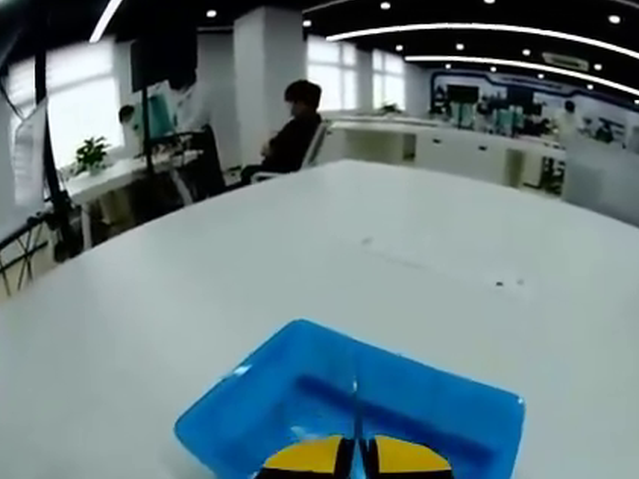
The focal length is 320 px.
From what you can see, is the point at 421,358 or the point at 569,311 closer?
the point at 421,358

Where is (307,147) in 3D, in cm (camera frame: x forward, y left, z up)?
(182.6, 7.8, 53.7)

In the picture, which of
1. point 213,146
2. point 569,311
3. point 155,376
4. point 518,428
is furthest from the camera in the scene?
point 213,146

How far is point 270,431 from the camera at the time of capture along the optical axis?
19.0cm

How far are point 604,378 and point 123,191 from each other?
2857mm

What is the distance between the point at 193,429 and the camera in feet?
0.478

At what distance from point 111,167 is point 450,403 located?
296.9 cm

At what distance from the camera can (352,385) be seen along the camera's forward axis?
8.09 inches

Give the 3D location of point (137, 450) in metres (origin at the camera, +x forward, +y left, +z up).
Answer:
(0.172, 0.142, -0.149)

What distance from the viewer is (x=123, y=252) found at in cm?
51.9

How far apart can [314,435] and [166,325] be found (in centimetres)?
21.3

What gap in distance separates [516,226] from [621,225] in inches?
14.62

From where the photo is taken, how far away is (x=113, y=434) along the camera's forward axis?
0.599ft

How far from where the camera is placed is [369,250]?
44.1cm

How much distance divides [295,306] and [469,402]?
0.211 m

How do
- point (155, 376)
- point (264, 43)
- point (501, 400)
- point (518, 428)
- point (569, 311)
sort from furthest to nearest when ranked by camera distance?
point (264, 43)
point (569, 311)
point (155, 376)
point (501, 400)
point (518, 428)

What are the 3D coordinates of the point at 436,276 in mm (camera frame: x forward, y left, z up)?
(367, -140, -43)

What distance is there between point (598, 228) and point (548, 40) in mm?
4623

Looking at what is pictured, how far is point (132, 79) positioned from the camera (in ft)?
5.129

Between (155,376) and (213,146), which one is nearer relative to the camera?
(155,376)

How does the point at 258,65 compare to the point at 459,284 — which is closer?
the point at 459,284

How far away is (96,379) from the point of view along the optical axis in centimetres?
23.7

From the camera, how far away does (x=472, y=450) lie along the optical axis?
0.155m
